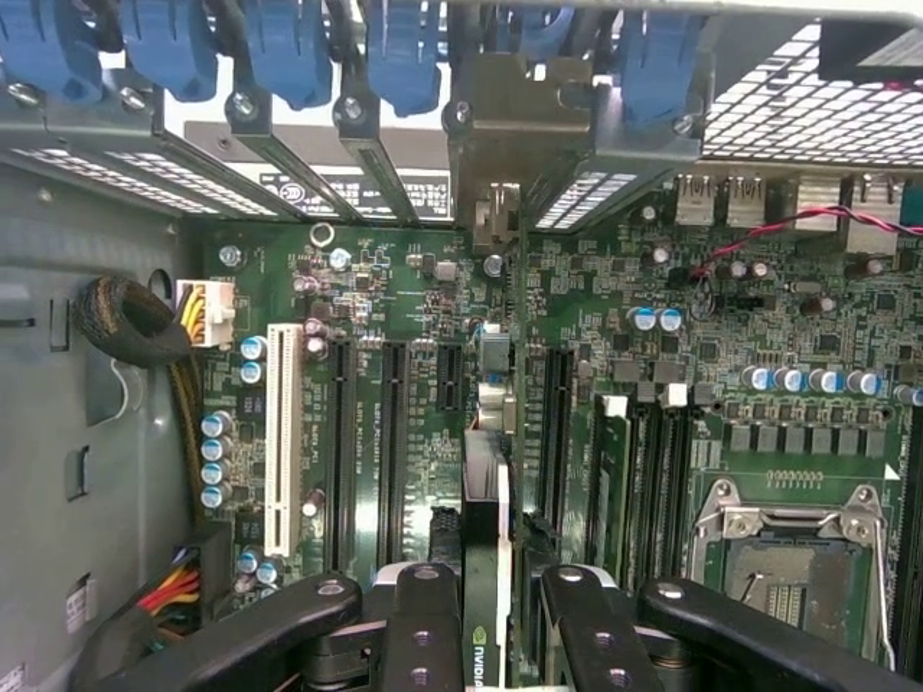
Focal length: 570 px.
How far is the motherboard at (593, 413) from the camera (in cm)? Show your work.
Physical size ≈ 27.5 cm
Endpoints: (206, 379), (913, 441)
Size in the image = √((913 - 206)² + (441 - 379)²) = 710 px
Depth = focal length × physical size / size in the image = 570 × 27.5 / 710 = 22.1 cm
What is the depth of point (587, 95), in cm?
10.2
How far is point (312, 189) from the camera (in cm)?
16.0
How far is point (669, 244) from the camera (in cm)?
21.2
